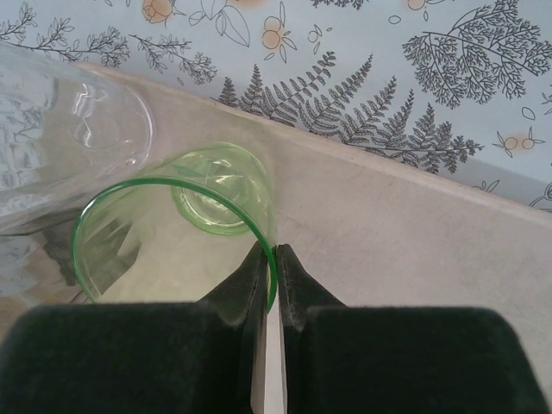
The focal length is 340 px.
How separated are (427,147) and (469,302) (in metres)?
0.104

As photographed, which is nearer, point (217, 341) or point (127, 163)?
point (217, 341)

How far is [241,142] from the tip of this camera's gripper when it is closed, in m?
0.089

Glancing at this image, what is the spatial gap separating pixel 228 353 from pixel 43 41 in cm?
26.1

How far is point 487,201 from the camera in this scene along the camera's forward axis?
198mm

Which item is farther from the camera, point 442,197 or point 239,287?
point 442,197

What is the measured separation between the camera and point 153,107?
216 mm

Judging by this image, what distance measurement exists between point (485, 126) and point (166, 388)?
0.215 m

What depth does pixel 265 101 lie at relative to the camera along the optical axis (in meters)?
0.207

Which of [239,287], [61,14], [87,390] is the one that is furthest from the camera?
[61,14]

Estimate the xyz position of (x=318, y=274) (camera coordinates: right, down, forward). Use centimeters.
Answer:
(2.7, 4.6, 22.7)

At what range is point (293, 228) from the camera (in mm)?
222

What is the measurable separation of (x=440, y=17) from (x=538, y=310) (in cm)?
18.5

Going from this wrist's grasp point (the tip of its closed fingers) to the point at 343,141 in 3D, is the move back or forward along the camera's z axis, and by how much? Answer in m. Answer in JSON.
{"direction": "forward", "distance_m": 0.057}

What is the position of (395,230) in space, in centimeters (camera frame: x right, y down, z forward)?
(7.3, 1.6, 21.1)

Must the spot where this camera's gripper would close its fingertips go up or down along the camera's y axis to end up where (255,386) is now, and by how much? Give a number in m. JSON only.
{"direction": "down", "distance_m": 0.018}

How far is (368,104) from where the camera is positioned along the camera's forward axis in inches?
7.80

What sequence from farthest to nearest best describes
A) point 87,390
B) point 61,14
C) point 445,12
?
point 61,14 → point 445,12 → point 87,390

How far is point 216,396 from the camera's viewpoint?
0.038 metres

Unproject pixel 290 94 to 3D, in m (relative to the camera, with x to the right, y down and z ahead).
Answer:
(0.008, -0.067, 0.204)

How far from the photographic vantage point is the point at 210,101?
212 mm

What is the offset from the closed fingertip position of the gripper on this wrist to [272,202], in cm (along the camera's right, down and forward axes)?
(-0.2, -2.1, 6.9)

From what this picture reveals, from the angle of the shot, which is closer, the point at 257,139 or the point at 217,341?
the point at 217,341

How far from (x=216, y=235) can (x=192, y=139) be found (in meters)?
0.064

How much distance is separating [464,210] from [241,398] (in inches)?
7.34

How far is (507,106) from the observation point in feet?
0.614

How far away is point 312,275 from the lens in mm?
228
